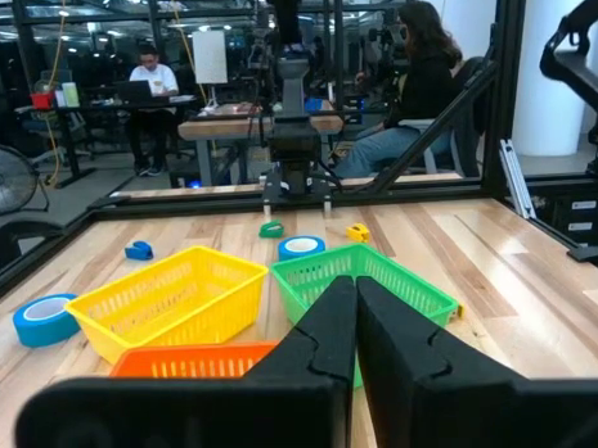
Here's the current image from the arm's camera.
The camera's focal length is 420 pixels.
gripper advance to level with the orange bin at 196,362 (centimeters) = 14.7
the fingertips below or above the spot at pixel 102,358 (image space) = above
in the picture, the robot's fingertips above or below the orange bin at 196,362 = above
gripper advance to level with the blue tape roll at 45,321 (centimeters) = 24.5
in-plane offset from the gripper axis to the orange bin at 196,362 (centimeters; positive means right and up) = [-9.7, -14.1]
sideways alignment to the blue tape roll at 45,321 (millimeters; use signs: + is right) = -275
